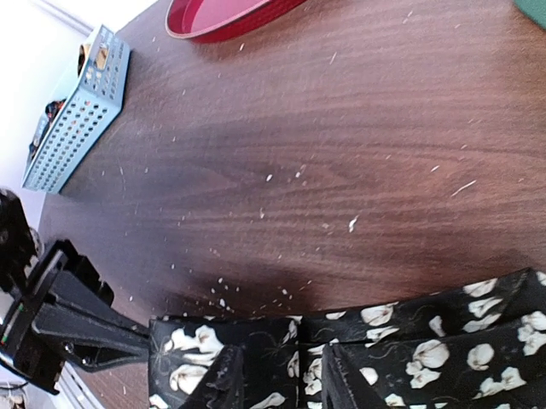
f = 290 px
The forward distance from the fingertips along the gripper's axis to the light blue plastic basket at <94, 94> is 0.293 m.
The horizontal offset in the image from the tool tip to the light blue plastic basket at <94, 94> is 0.252 m left.
The vertical component of the light blue plastic basket at <94, 94>'s offset from the gripper axis, in the wrist image, is 0.096 m up.
